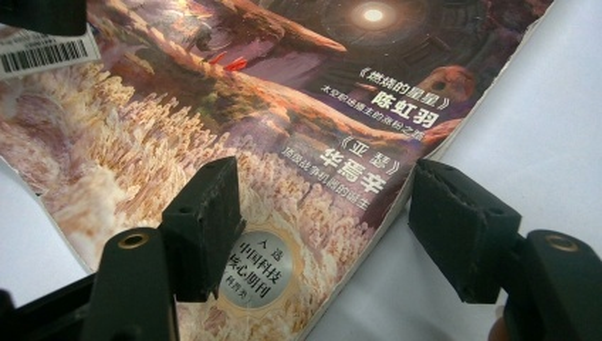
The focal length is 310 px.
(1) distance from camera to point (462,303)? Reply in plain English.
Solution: About 9.1 centimetres.
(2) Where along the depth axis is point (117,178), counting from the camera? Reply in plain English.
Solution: Approximately 10.7 centimetres.
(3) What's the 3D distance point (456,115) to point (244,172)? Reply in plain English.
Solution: About 8.0 centimetres apart.
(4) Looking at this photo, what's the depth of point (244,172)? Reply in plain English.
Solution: I'd estimate 10.1 centimetres.
